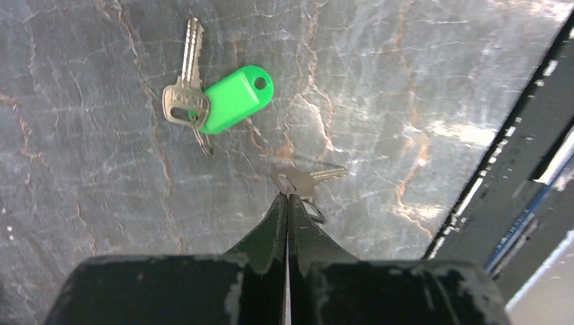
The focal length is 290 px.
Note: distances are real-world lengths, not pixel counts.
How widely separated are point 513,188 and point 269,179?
7.19 inches

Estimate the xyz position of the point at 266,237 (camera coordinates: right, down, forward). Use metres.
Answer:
(-0.008, 0.023, 0.091)

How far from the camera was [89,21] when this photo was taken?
0.428 feet

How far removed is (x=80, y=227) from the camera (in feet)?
0.600

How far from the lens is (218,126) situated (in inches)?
6.18

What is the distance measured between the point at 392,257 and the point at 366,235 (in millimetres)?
38

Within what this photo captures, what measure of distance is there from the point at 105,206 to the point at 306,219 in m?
0.138

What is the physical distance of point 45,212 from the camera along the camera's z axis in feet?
0.572

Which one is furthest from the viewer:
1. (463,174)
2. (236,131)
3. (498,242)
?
(498,242)

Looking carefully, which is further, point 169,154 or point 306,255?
point 169,154

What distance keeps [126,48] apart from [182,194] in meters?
0.086

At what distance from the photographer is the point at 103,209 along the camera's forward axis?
0.179 m

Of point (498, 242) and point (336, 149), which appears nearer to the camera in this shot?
point (336, 149)

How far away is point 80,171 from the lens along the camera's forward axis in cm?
16.5

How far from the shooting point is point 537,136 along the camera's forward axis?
196mm

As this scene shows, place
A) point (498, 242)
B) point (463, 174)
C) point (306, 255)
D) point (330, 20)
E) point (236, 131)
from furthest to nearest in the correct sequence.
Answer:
point (498, 242) > point (463, 174) > point (236, 131) > point (330, 20) > point (306, 255)

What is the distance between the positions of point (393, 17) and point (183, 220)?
17.0cm

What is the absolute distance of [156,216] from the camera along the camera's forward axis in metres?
0.186

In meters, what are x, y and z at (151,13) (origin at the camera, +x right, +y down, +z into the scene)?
(-0.064, -0.068, 0.132)

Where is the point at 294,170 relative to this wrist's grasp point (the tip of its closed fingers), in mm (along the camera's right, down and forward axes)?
(4, -14, 34)

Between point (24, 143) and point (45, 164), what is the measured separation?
1.4cm

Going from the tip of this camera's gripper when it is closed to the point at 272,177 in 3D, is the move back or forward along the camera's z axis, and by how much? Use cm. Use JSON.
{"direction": "forward", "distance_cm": 3.4}

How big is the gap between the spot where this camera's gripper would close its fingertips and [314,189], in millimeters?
46

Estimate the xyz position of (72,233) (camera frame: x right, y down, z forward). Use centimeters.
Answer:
(-13.9, 4.5, 18.4)

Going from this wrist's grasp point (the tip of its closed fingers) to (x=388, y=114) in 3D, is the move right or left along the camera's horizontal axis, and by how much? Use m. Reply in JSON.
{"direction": "right", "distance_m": 0.059}

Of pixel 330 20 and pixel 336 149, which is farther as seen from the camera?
pixel 336 149

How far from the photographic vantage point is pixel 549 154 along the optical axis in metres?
0.205
